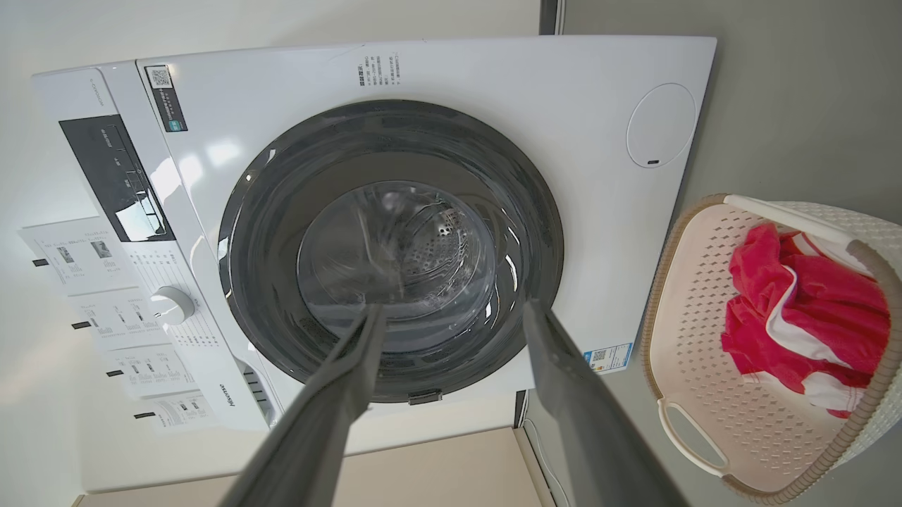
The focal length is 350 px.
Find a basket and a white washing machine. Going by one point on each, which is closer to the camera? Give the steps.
Basket: pixel (781, 442), depth: about 38.0 cm
White washing machine: pixel (437, 178), depth: about 45.1 cm
Comparison: 38.0 < 45.1
Answer: basket
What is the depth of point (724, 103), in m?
0.46
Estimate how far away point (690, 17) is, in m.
0.49
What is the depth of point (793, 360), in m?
0.39
